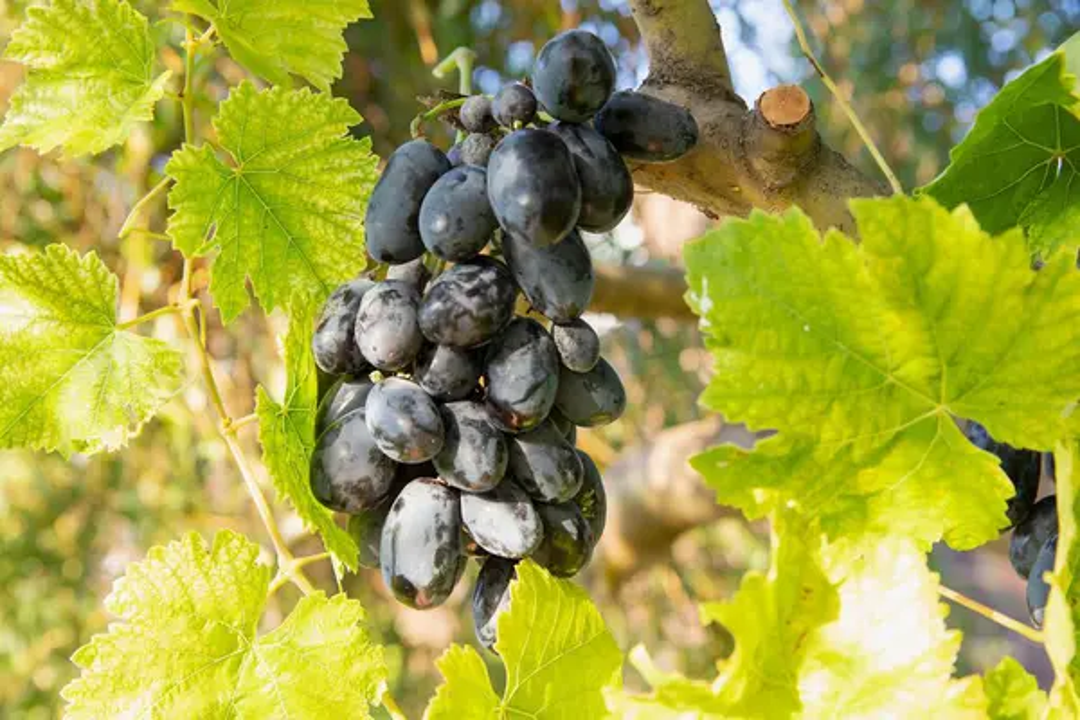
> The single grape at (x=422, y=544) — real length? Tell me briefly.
About 30 mm, I think.
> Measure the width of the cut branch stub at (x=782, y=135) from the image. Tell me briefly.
Approximately 19 mm.
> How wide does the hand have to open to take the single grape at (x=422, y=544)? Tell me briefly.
Roughly 18 mm.
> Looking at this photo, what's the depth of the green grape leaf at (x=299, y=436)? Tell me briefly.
Estimated at 401 mm.
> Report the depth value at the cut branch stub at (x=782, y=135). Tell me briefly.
Looks like 413 mm.
